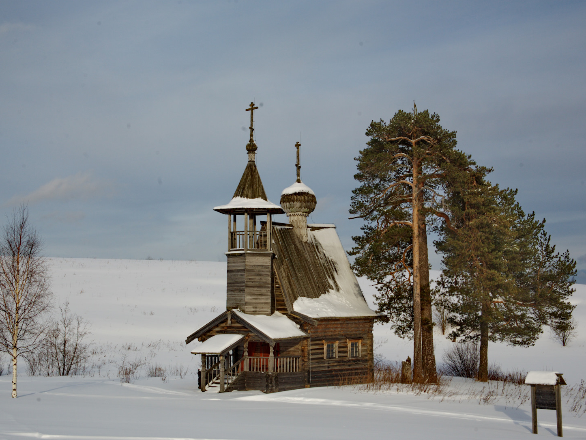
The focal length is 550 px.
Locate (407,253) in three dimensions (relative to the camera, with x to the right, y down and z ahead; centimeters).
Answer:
(619, 184, 3021)

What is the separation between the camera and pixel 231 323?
83.3ft

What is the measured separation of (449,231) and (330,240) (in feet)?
22.9

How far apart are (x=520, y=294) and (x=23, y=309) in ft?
77.5

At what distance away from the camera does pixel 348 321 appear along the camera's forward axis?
93.1 ft

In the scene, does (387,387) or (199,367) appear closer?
(387,387)

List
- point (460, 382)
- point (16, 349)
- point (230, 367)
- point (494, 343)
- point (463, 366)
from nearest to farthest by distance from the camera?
point (16, 349) → point (230, 367) → point (460, 382) → point (463, 366) → point (494, 343)

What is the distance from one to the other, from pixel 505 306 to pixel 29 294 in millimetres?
22652

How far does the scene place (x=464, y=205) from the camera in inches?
1145

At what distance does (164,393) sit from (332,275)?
40.5ft

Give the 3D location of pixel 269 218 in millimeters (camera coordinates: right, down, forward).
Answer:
(-1142, -67, 26707)

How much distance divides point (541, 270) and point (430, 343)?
8.13 m

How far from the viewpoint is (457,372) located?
1370 inches

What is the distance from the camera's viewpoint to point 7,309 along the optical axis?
1938 centimetres

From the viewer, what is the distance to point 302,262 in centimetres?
2950

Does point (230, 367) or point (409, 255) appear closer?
point (230, 367)

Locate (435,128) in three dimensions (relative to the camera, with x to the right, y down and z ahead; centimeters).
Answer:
(689, -444, 2729)

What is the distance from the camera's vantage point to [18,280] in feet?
62.5

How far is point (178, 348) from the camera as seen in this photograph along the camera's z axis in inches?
1597

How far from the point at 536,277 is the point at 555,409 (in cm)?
1722

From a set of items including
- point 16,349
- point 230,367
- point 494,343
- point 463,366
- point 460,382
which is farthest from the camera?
point 494,343

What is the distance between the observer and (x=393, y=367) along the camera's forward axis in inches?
1456
